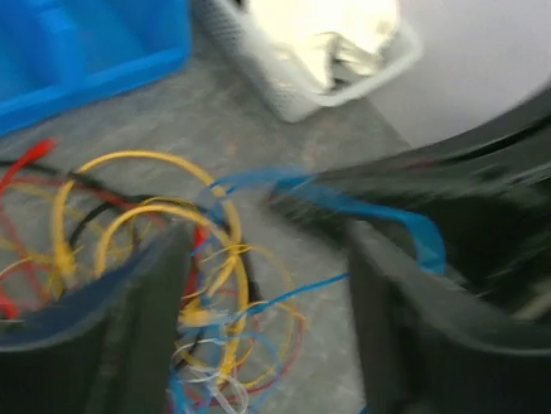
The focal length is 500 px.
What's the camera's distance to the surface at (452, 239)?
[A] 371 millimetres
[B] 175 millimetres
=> B
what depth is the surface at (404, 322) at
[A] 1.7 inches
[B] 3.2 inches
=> B
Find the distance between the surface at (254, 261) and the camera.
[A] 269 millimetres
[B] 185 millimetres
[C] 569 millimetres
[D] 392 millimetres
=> C
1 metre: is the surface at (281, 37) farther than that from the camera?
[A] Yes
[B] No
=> B
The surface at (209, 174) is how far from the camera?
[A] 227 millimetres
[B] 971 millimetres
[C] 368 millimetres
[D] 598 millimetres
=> D
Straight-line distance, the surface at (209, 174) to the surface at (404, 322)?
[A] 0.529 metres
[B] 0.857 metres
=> A
